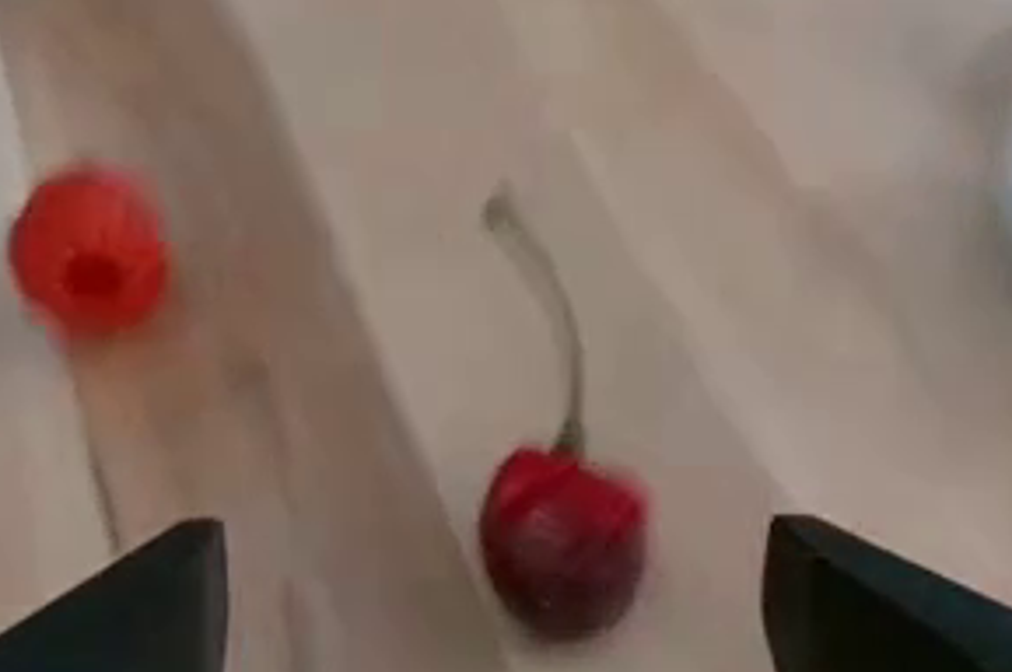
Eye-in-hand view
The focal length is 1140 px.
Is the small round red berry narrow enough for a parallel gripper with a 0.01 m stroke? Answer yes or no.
no
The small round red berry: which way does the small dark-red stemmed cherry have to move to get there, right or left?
left
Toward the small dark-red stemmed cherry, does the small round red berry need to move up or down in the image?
down
